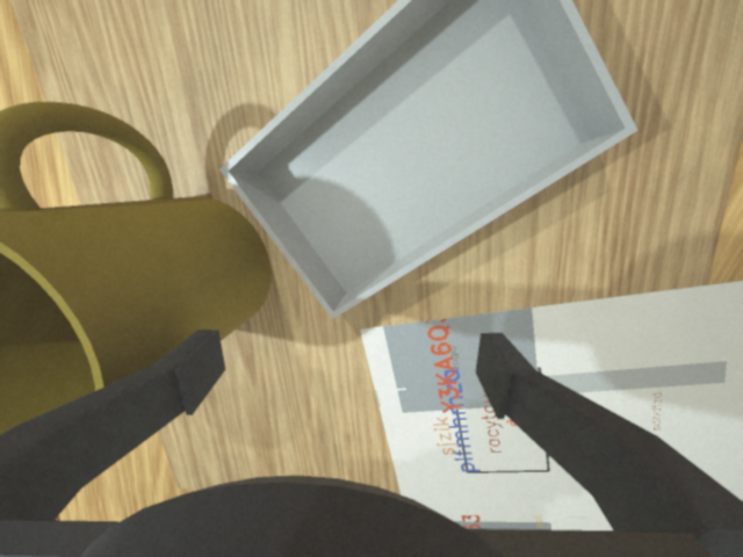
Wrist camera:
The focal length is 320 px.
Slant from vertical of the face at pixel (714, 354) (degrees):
90
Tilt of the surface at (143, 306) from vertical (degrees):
0
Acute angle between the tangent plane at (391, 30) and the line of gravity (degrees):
0
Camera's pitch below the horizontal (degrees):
70
